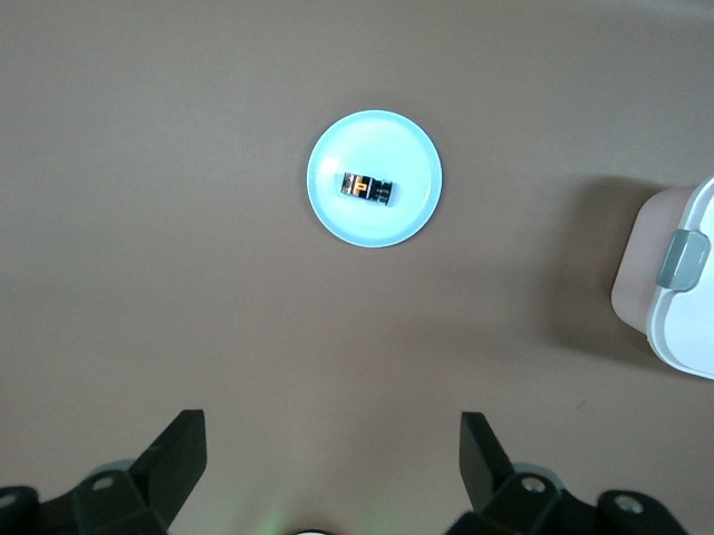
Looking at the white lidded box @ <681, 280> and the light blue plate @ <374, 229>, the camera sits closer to the white lidded box.
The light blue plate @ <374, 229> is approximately 18.6 centimetres in width.
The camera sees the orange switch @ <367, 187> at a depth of 58.3 centimetres.
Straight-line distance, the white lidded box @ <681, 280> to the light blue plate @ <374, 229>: 36.8 centimetres.
